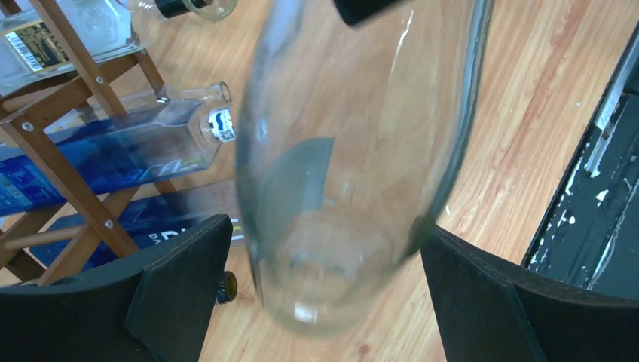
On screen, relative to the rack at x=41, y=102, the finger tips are lower.
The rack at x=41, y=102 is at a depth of 28 centimeters.
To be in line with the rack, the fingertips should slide 25 centimeters left.
